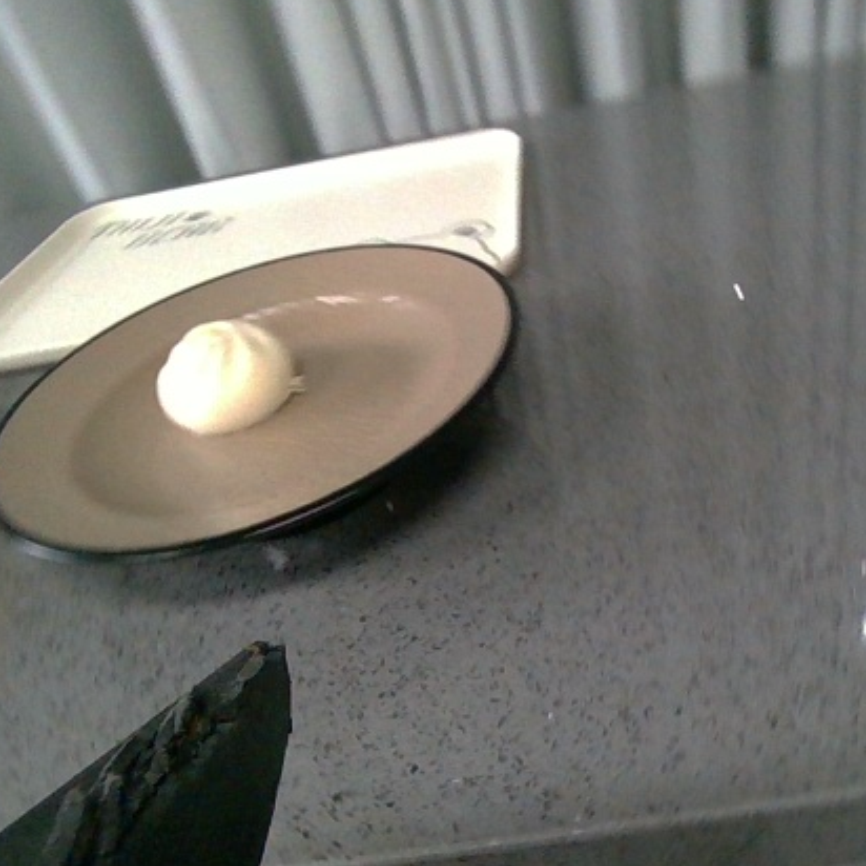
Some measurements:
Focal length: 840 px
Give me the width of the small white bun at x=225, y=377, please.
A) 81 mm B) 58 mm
B) 58 mm
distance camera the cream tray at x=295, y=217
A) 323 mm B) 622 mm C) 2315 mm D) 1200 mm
B) 622 mm
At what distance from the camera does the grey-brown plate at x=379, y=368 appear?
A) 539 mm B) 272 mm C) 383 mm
C) 383 mm
